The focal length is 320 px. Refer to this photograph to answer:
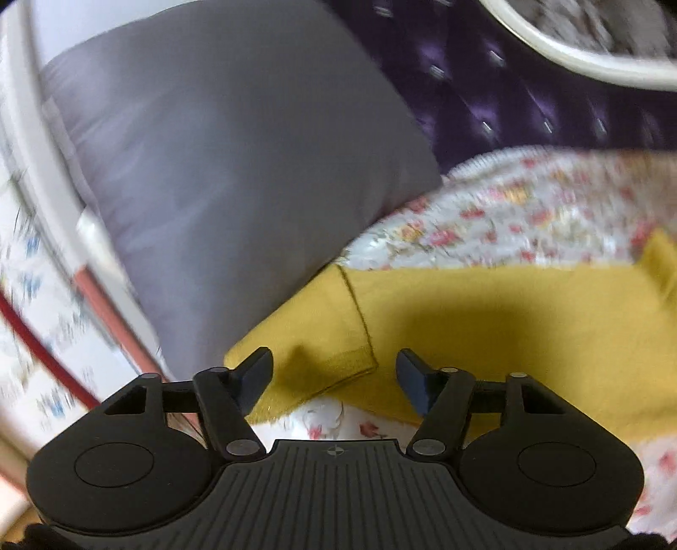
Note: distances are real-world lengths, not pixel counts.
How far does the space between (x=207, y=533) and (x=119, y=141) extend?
231 millimetres

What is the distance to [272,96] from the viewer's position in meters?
0.211

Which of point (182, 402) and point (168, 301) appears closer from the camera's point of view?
point (182, 402)

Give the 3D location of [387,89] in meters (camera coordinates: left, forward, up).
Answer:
(-0.056, 0.284, 0.201)

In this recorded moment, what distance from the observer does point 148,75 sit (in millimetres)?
169

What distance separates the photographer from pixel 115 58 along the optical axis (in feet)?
0.525

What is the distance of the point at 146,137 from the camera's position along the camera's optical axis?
17.2 centimetres

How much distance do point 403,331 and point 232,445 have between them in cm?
12.5

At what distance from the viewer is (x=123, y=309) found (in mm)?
421

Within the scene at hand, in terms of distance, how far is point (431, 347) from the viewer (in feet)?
0.513

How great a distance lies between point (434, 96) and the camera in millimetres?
381

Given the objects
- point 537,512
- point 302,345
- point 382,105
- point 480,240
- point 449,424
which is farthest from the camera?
point 382,105

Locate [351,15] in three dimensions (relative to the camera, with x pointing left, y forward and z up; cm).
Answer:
(-2.6, 33.0, 38.1)

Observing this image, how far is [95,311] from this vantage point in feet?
1.290

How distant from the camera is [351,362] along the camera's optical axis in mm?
163

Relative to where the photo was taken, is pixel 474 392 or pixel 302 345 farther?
pixel 302 345

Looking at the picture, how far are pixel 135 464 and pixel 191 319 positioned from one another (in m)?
0.149

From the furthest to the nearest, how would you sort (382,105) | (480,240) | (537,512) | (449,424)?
(382,105) > (480,240) > (449,424) > (537,512)

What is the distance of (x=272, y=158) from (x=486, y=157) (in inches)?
12.56

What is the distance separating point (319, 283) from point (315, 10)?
0.316m

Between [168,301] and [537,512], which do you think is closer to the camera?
[537,512]

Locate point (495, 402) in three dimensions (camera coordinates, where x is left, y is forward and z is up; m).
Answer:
(-0.052, 0.086, -0.039)

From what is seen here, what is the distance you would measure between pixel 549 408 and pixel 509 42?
491 mm
